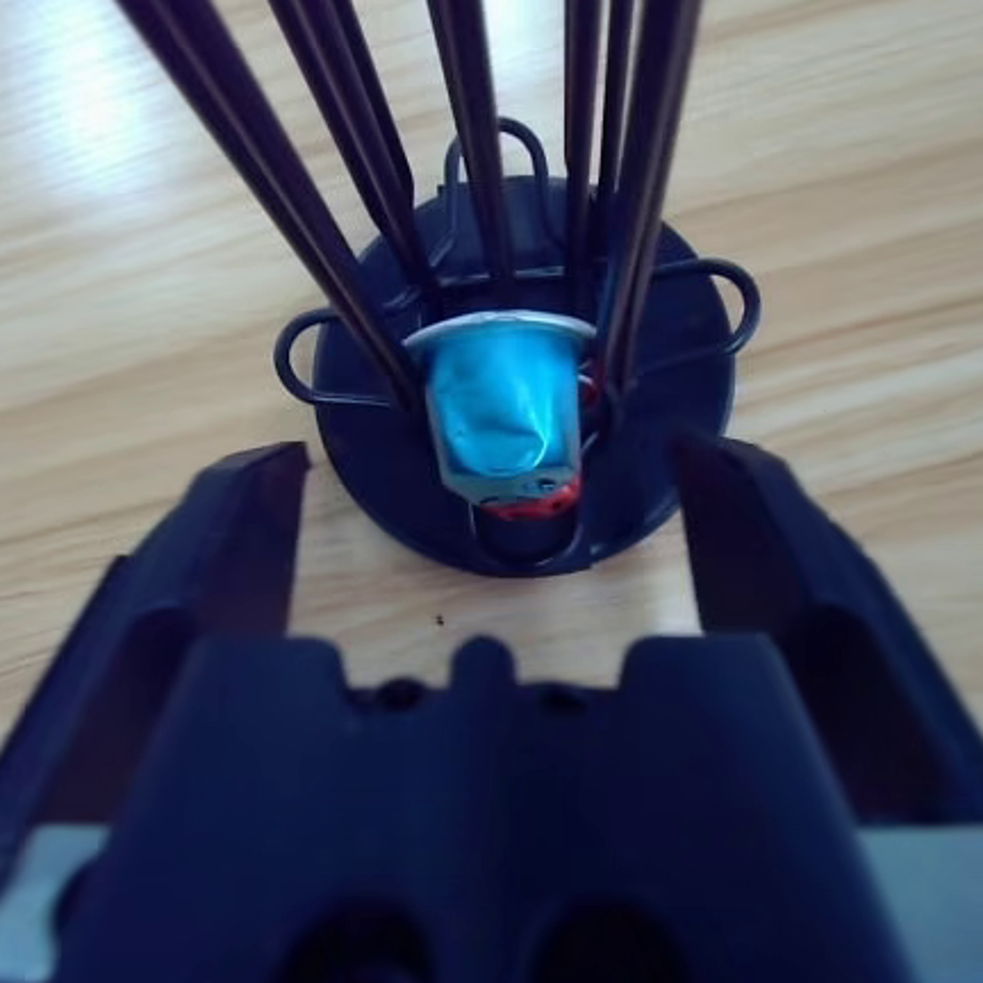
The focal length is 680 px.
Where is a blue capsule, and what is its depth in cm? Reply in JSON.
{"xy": [506, 410], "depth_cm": 10.7}
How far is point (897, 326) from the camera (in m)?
0.176
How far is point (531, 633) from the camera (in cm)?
17.0
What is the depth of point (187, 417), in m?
0.193
